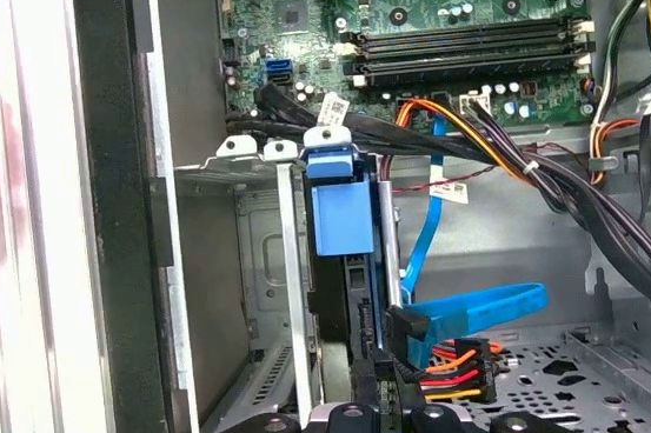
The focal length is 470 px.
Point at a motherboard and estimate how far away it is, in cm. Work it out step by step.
Pixel: (379, 10)
Edge pixels: (220, 21), (590, 21)
Span in pixels = 590 - 220 = 370 px
Physical span ≈ 24.0 cm
Distance from the camera = focal length · physical span / span in pixels = 470 · 24.0 / 370 = 30.5 cm
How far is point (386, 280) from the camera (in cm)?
18.5
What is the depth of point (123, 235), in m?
0.159
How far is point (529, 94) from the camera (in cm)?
30.3
